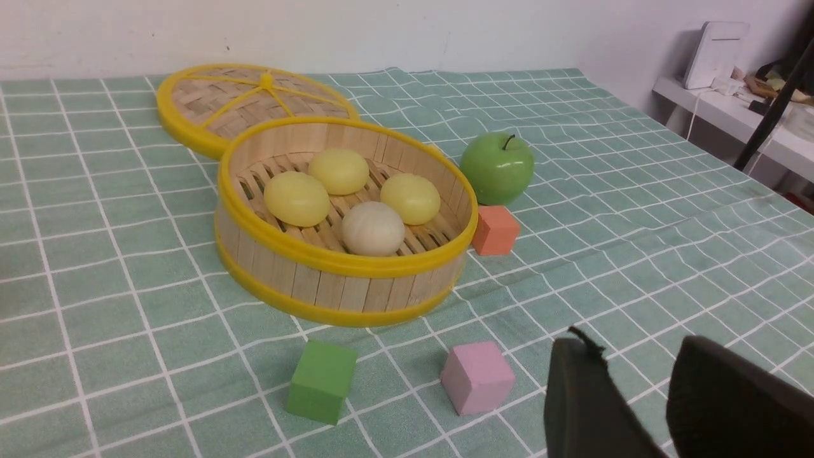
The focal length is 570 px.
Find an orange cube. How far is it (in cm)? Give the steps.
Location: (498, 226)
Endpoints: (492, 255), (501, 206)
Size in pixels = √((501 − 492)² + (255 − 206)²) = 50 px
Real size ≈ 4.9 cm
Distance = focal length × real size ÷ size in pixels = 570 × 4.9 ÷ 50 = 55.9 cm
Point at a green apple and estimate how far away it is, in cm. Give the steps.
Location: (498, 156)
Endpoints: (482, 134), (516, 197)
Size in pixels = √((516 − 482)² + (197 − 134)²) = 72 px
Real size ≈ 7.8 cm
Distance = focal length × real size ÷ size in pixels = 570 × 7.8 ÷ 72 = 61.8 cm
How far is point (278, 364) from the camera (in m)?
0.39
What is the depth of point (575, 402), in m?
0.09
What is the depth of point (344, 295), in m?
0.42
